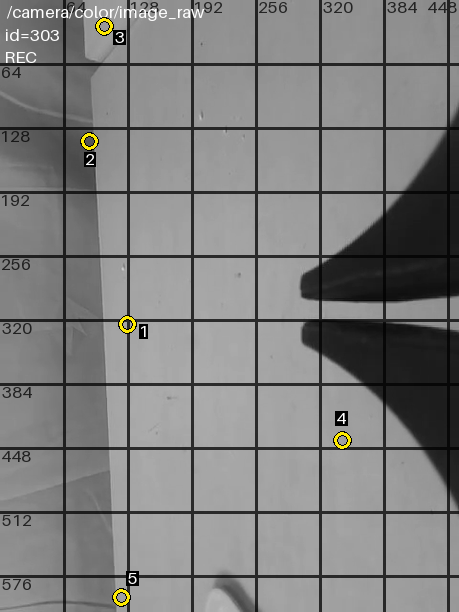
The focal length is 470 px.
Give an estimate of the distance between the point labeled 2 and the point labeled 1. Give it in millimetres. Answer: 362 mm.
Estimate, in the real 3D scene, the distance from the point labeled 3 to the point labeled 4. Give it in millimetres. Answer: 596 mm.
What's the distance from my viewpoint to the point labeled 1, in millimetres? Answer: 631 mm.
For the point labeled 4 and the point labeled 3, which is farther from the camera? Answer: The point labeled 3.
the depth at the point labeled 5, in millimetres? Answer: 669 mm.
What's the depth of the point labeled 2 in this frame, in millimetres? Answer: 803 mm.
